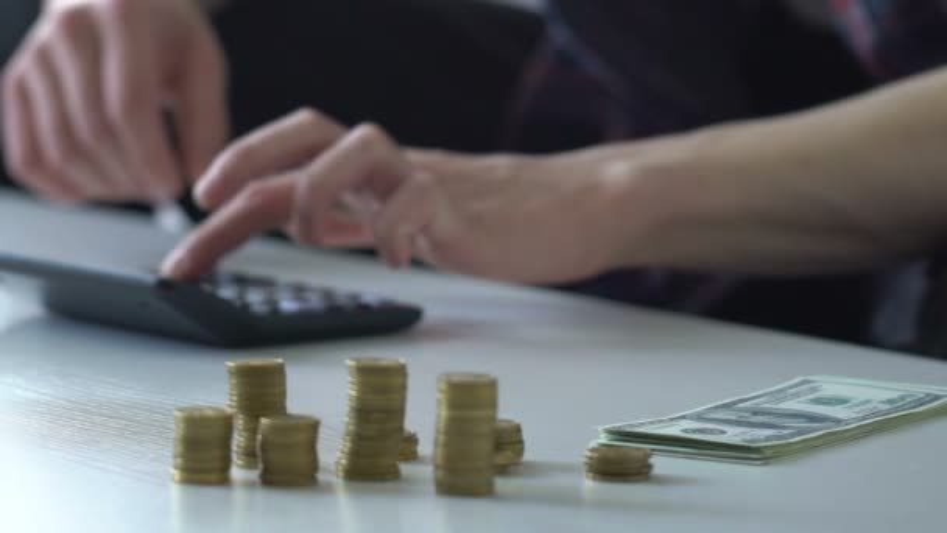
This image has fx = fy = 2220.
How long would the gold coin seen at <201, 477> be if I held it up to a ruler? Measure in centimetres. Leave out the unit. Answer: 2.1
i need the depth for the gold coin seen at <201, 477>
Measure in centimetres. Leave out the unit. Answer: 80.8
